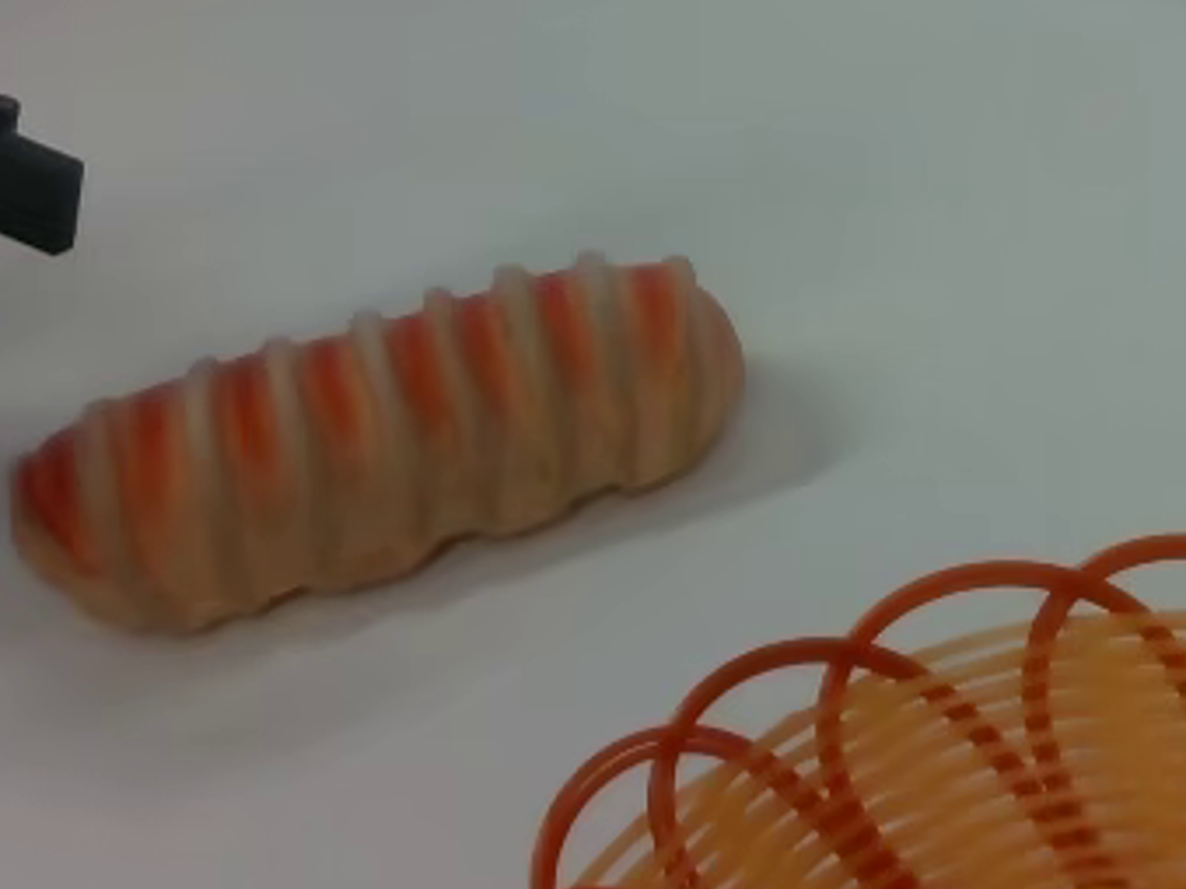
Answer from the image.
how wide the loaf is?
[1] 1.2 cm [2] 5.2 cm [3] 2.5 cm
2
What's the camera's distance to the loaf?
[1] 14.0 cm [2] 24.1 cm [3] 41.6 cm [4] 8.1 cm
3
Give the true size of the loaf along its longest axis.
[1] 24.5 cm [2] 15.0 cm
2
